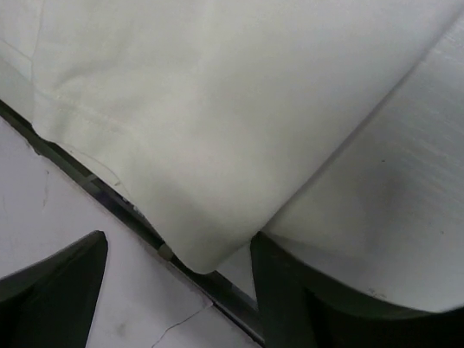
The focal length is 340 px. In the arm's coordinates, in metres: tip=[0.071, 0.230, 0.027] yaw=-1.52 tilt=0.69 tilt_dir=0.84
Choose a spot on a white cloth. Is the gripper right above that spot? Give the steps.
White cloth: pixel (213, 97)
Going straight down, the gripper lands at: (180, 237)
Gap right in the image ≈ 0.008 m
Gap up in the image ≈ 0.060 m
Image right, in the arm's axes = (cos(yaw), sin(yaw)) = (cos(-1.52), sin(-1.52)) = (0.051, -0.999)
Image up, in the arm's axes = (-sin(yaw), cos(yaw)) = (0.999, 0.051)
Move = gap right × image right + gap up × image up = 0.008 × (0.051, -0.999) + 0.060 × (0.999, 0.051) = (0.060, -0.005) m
Goal = tip + move = (0.071, 0.230) + (0.060, -0.005) = (0.131, 0.225) m
Length of the move = √(0.060² + (-0.005)²) = 0.060 m
Lined up (within 0.02 m)? 0.060 ≥ 0.02, so no
